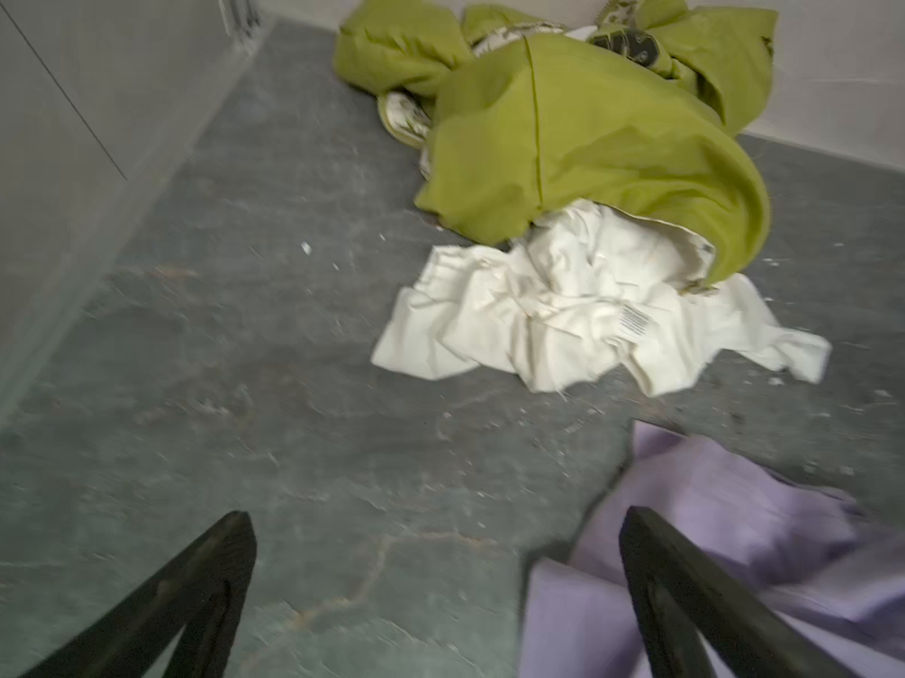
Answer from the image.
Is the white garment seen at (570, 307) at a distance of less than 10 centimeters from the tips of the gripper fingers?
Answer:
no
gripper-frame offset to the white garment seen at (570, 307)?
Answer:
right by 10.8 centimeters, down by 3.8 centimeters, forward by 21.6 centimeters
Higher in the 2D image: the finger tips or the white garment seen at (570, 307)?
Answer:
the white garment seen at (570, 307)
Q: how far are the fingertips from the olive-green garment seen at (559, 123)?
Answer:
25.9 centimeters
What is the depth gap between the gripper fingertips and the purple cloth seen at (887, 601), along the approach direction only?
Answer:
4.5 centimeters
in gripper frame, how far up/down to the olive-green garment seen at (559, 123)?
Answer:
up by 8.6 centimeters
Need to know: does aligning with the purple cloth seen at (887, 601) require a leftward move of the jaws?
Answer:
no
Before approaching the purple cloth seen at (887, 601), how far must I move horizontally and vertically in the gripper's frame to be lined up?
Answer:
right by 21.9 centimeters, down by 10.9 centimeters
